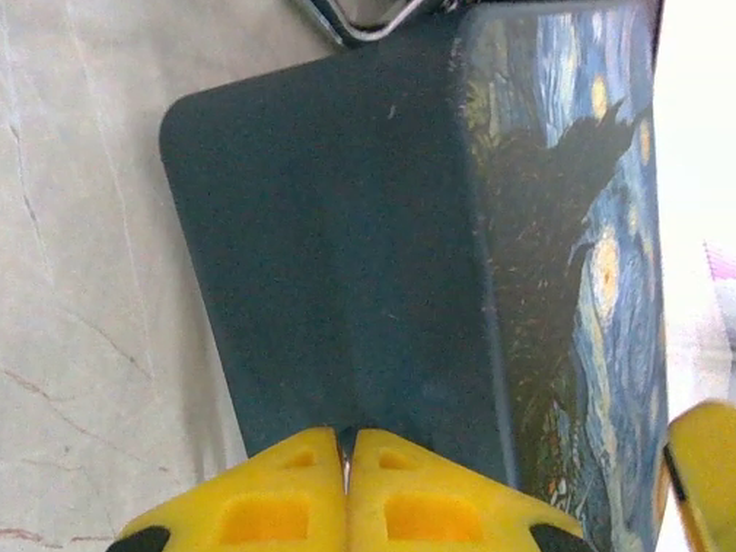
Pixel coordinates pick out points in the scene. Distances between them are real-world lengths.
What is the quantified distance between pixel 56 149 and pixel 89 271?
27 mm

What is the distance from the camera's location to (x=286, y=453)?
0.082 metres

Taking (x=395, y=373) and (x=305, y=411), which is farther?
(x=305, y=411)

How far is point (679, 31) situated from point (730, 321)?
1.570 feet

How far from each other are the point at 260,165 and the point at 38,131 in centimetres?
4.9

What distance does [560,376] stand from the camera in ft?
0.368

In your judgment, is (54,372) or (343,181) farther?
(54,372)

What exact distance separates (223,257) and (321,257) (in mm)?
28

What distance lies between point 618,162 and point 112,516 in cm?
14.4

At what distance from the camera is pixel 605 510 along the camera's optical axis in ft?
0.464

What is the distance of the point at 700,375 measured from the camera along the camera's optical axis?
63.8cm

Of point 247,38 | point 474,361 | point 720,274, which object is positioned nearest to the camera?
point 474,361

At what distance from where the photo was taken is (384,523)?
6.5 cm

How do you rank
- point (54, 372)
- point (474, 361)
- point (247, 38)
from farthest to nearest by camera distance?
point (247, 38) → point (54, 372) → point (474, 361)

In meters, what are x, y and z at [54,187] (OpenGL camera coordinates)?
(-0.066, 0.019, -0.115)

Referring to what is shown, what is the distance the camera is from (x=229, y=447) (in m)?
0.154

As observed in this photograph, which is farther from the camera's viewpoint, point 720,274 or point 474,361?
point 720,274

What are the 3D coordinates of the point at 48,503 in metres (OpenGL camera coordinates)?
(-0.067, -0.047, -0.118)

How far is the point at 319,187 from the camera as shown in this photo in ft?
0.321

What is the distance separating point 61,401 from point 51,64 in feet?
0.232

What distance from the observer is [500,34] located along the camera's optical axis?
0.086 meters

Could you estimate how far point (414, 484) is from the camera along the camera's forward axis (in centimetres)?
7.4

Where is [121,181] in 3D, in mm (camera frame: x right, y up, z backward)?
(-56, 22, -127)
